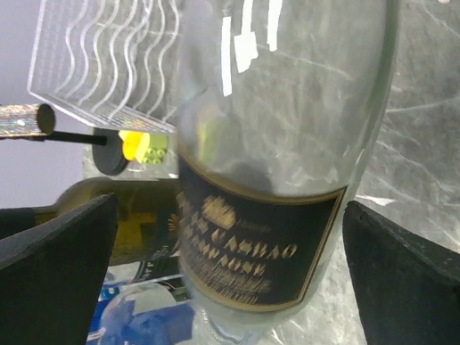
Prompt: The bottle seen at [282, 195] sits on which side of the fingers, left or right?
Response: Right.

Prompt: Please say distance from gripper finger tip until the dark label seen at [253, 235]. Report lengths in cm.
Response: About 1.5 cm.

